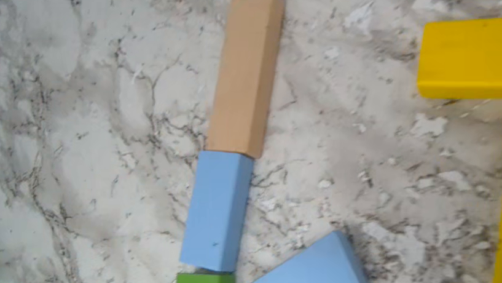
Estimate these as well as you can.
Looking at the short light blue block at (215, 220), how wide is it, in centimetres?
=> 3.2
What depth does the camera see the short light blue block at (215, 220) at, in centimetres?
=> 22.5
